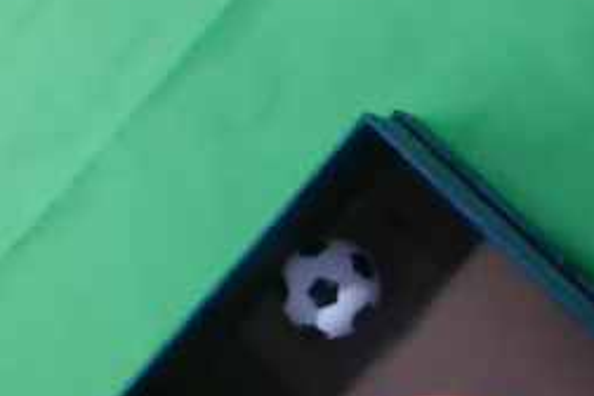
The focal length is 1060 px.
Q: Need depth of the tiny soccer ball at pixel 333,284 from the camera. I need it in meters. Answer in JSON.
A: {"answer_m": 0.362}
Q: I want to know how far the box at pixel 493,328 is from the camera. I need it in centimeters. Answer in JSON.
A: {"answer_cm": 38.4}
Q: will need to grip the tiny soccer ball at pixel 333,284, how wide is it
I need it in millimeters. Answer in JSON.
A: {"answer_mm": 32}
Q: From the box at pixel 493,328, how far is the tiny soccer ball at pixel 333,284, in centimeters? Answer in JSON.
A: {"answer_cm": 6.2}
